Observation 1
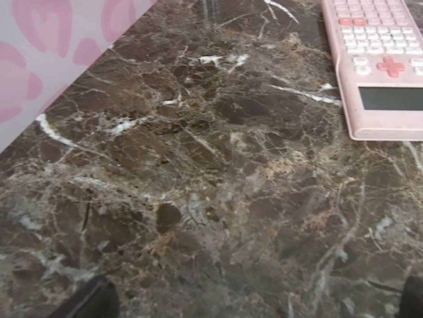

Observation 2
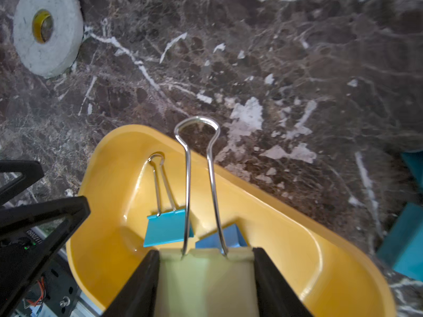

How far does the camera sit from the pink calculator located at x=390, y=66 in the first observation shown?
20.8 cm

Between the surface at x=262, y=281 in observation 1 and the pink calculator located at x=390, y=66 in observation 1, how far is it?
17.7 cm

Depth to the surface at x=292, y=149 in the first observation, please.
20.2 cm

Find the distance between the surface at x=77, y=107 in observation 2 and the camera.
23.3 cm

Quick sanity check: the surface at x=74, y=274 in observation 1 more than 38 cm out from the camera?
no

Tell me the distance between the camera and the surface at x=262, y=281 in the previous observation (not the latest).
16.3 cm

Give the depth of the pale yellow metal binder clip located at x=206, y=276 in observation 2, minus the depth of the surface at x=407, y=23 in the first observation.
-15.4 cm

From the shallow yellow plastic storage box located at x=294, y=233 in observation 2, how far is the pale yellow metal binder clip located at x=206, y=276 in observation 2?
13.1 cm

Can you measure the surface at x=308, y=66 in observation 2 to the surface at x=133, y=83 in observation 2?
19.2 cm

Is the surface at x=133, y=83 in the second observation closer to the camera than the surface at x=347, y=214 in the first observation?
no

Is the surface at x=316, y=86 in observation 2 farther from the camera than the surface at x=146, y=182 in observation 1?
no

